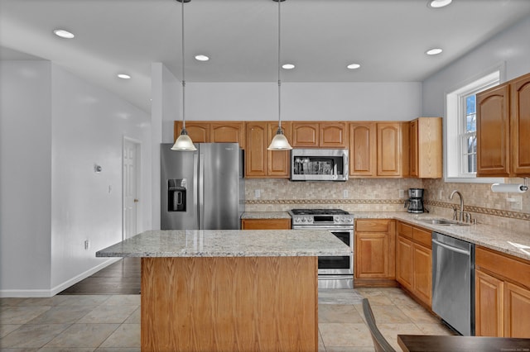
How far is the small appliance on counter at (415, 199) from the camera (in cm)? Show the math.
Endpoints: (415, 188), (415, 213)
Actual size: about 33.7 cm
Size in pixels = 213 - 188 = 25 px
Focal length: about 340 px
Depth = focal length * actual size / size in pixels = 340 * 33.7 / 25 = 458.3 cm
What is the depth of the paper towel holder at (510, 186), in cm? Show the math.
Endpoints: (490, 190), (528, 186)
Actual size: about 27.9 cm
Size in pixels = sqrt((528 - 490)^2 + (190 - 186)^2) = 38 px
Depth = focal length * actual size / size in pixels = 340 * 27.9 / 38 = 249.6 cm
